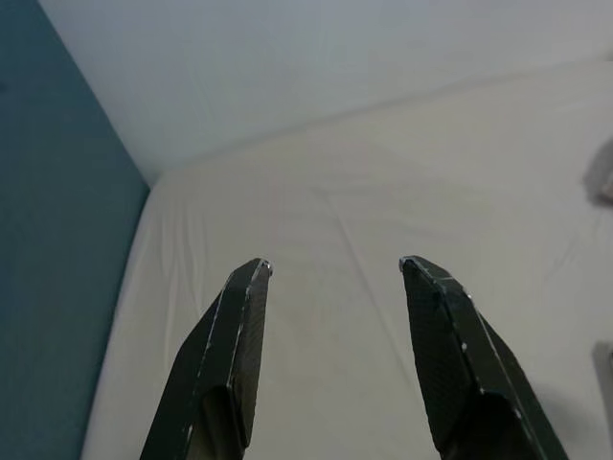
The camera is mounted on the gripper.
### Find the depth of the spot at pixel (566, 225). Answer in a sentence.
Seen from the camera, the spot at pixel (566, 225) lies at a depth of 51.1 cm.

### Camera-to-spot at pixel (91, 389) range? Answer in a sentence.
In camera coordinates, the spot at pixel (91, 389) has a depth of 52.1 cm.

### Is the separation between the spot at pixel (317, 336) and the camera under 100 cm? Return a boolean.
True

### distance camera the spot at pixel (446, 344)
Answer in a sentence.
The distance from the camera to the spot at pixel (446, 344) is 7.8 cm.

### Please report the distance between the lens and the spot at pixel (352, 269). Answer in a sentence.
In this image, the depth of the spot at pixel (352, 269) is roughly 55.1 cm.

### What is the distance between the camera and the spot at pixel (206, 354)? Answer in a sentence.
The distance from the camera to the spot at pixel (206, 354) is 7.2 cm.

